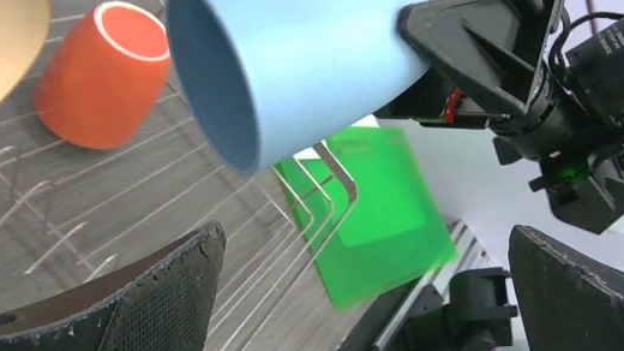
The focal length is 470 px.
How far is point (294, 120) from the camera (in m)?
0.17
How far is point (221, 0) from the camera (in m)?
0.15
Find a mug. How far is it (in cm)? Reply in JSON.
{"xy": [101, 83], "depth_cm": 34.4}
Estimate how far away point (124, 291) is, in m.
0.09
